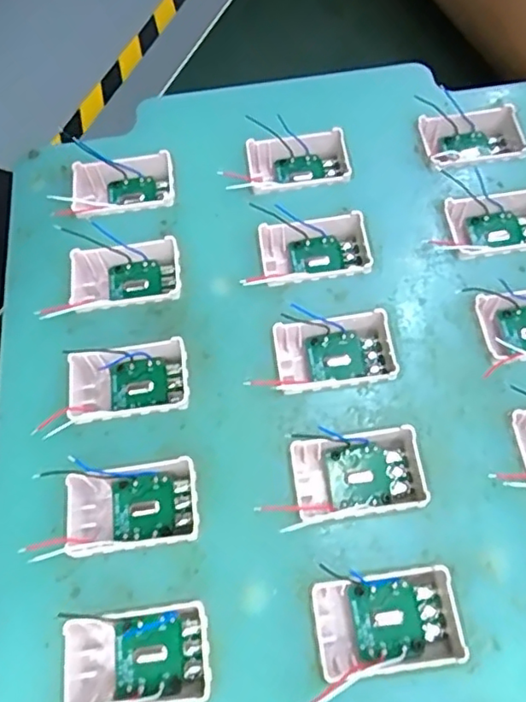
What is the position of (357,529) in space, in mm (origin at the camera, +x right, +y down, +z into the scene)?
(22, 41, 137)

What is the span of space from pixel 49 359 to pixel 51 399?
0.038 ft

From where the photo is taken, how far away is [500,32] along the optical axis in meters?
0.203

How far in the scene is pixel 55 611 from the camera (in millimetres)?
134

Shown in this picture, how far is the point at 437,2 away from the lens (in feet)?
0.750

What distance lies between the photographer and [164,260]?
6.79 inches

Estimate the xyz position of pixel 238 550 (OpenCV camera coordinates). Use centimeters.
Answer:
(-0.6, 4.6, 13.6)

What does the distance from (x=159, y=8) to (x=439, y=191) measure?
1.383 metres

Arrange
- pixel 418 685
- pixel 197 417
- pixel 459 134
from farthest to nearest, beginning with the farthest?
pixel 459 134
pixel 197 417
pixel 418 685

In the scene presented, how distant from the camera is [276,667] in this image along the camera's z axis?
0.128 m

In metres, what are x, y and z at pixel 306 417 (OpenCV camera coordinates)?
(0.011, 0.017, 0.147)

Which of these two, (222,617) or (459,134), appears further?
(459,134)

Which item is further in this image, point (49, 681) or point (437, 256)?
point (437, 256)

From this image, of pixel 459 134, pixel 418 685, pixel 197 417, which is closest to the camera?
pixel 418 685

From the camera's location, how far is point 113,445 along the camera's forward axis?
147 millimetres

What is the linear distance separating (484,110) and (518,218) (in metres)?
0.037

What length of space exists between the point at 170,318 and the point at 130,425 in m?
0.031

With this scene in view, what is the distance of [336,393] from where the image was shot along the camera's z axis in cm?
14.8

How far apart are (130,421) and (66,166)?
8.7 cm

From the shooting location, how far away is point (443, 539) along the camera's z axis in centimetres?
13.5

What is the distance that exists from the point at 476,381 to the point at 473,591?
1.93 inches

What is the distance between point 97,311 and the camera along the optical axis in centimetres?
16.2
